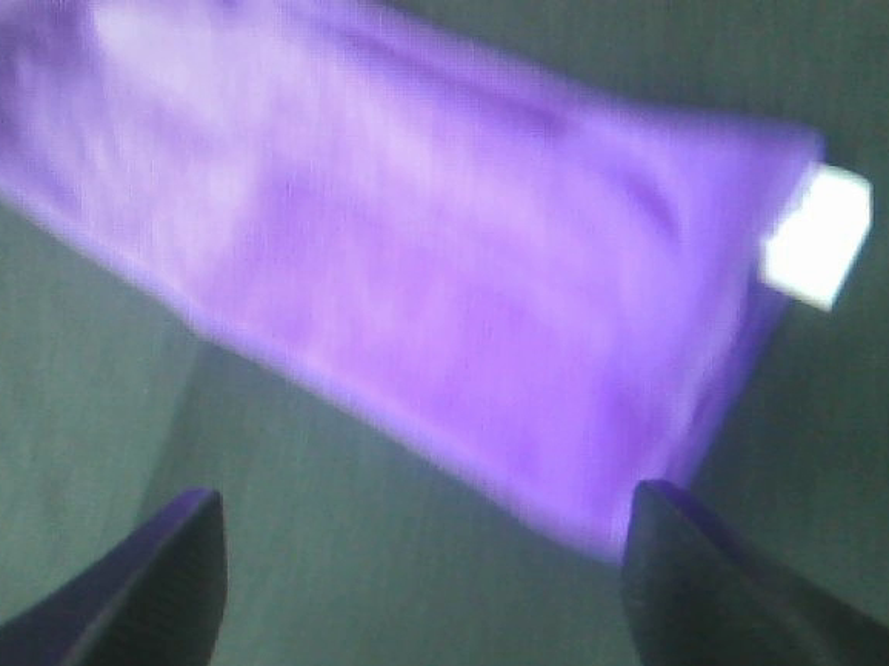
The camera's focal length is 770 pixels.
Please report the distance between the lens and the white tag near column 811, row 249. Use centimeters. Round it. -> 21
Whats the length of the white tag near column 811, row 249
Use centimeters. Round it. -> 3
